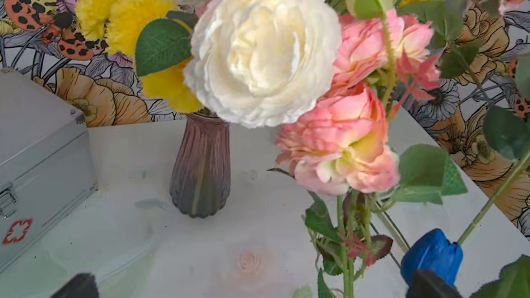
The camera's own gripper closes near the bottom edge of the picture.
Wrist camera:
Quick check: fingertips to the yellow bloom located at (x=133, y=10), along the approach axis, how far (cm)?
22.9
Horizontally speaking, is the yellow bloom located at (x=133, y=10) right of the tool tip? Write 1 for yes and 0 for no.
0
